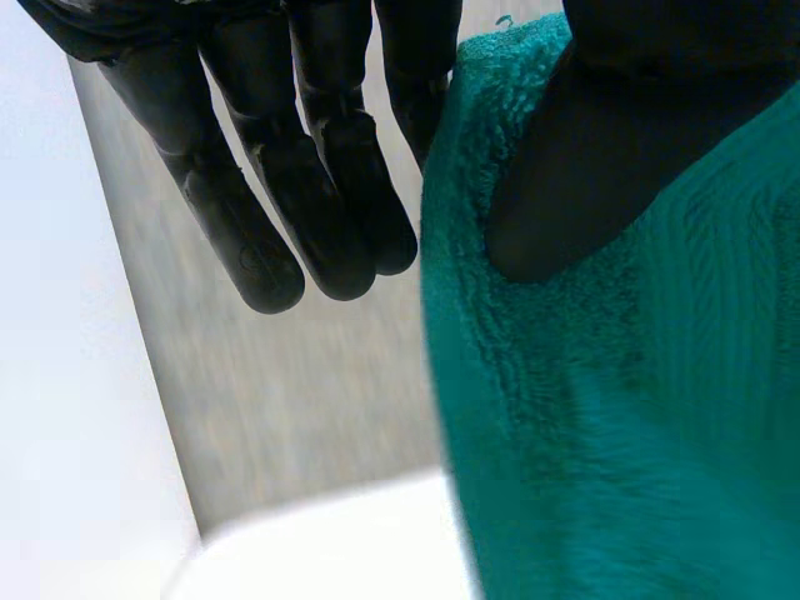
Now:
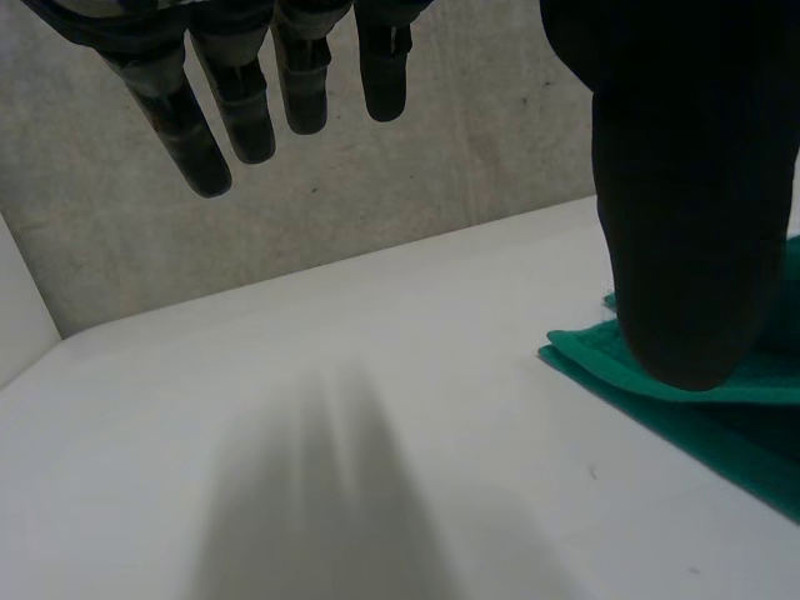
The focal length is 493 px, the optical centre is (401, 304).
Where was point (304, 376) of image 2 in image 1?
out of view
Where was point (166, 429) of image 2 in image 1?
out of view
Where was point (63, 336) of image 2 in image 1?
[201, 533]
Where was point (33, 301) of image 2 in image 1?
[183, 508]
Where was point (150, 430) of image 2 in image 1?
out of view
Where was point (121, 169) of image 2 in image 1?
[269, 385]
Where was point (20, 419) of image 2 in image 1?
out of view
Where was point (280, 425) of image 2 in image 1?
out of view
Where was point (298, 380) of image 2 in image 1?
out of view
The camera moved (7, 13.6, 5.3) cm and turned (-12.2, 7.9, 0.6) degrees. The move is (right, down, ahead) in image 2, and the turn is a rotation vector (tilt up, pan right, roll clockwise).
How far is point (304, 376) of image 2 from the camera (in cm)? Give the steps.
Same point in image 1: out of view, so can't triangulate
Depth by eye: about 34.2 cm
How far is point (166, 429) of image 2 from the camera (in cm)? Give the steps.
Same point in image 1: out of view, so can't triangulate
Depth by eye: about 30.9 cm
